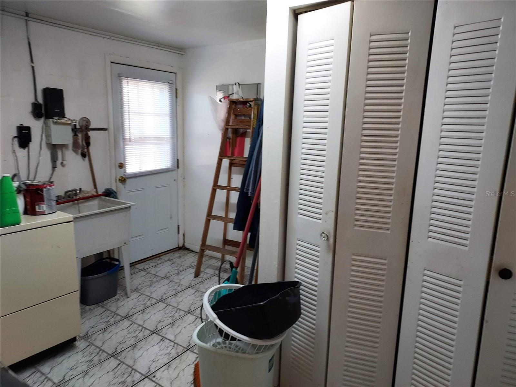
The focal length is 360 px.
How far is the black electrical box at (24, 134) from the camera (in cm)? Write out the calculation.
Opposite edges: (22, 124), (22, 149)
True span: about 19.3 cm
Span in pixels = 149 - 124 = 25 px
Distance from the camera = focal length * true span / span in pixels = 360 * 19.3 / 25 = 277.9 cm
